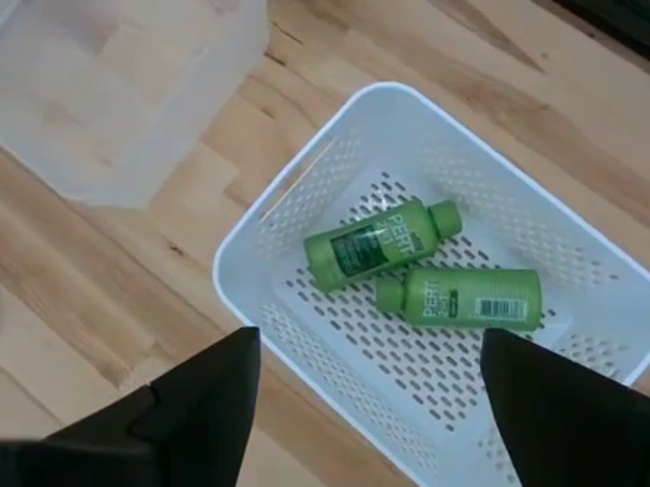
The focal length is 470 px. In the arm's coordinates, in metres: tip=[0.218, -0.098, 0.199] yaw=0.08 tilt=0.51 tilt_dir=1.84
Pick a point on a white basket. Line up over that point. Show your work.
White basket: pixel (393, 372)
Going straight down, the gripper lands at: (374, 337)
Gap right in the image ≈ 0.012 m
Gap up in the image ≈ -0.023 m
Image right, in the arm's axes = (cos(yaw), sin(yaw)) = (cos(0.08), sin(0.08)) = (0.997, 0.080)
Image up, in the arm's axes = (-sin(yaw), cos(yaw)) = (-0.080, 0.997)
Move = gap right × image right + gap up × image up = 0.012 × (0.997, 0.080) + (-0.023) × (-0.080, 0.997) = (0.014, -0.022) m
Goal = tip + move = (0.218, -0.098) + (0.014, -0.022) = (0.232, -0.120) m
Distance to move = √(0.014² + (-0.022)²) = 0.026 m
Lined up already (within 0.02 m)? 0.026 ≥ 0.02, so no
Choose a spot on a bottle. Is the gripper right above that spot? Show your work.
Bottle: pixel (396, 236)
Going straight down, the gripper lands at: (374, 337)
Gap right in the image ≈ 0.014 m
Gap up in the image ≈ 0.062 m
Image right, in the arm's axes = (cos(yaw), sin(yaw)) = (cos(0.08), sin(0.08)) = (0.997, 0.080)
Image up, in the arm's axes = (-sin(yaw), cos(yaw)) = (-0.080, 0.997)
Move = gap right × image right + gap up × image up = 0.014 × (0.997, 0.080) + 0.062 × (-0.080, 0.997) = (0.009, 0.063) m
Goal = tip + move = (0.218, -0.098) + (0.009, 0.063) = (0.227, -0.035) m
Distance to move = √(0.009² + 0.063²) = 0.064 m
Lined up (within 0.02 m)? 0.064 ≥ 0.02, so no
